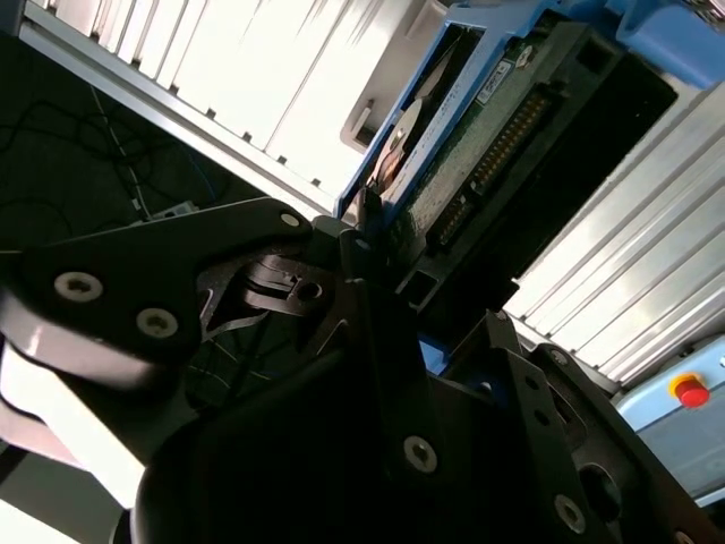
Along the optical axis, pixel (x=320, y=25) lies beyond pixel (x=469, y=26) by 22.6 centimeters.
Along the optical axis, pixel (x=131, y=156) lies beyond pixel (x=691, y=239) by 84.3 centimeters.
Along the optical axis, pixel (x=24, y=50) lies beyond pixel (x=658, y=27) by 109.0 centimeters.
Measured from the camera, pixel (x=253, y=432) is 6.6 centimeters away.
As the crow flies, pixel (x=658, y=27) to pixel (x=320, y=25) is 35.0 centimeters.
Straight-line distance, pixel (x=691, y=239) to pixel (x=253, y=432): 52.5 centimeters.
